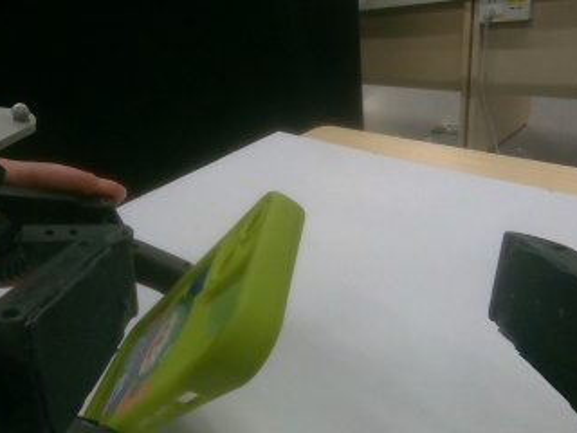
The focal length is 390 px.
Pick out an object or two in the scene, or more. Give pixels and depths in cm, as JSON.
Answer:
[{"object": "case", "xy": [228, 305], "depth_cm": 10.8}]

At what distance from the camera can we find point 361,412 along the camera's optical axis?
0.708 ft

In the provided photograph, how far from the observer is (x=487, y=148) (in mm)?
1807

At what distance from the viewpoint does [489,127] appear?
5.659ft

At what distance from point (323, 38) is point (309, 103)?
0.759 ft

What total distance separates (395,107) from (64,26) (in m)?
2.068

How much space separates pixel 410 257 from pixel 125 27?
88.8 cm

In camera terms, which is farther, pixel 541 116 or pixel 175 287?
pixel 541 116

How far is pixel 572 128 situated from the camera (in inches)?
74.67

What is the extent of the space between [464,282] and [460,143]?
167.5 cm

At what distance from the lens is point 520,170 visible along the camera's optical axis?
0.446 meters

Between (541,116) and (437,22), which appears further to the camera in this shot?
(541,116)

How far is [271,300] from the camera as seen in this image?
0.346 ft

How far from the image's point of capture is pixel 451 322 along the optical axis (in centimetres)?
25.8

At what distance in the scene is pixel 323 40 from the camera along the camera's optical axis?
4.495ft

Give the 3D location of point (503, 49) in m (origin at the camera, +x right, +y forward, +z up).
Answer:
(0.804, 1.482, 0.622)

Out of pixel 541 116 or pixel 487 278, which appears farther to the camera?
pixel 541 116

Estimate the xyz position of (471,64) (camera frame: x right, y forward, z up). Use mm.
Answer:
(727, 1577, 606)
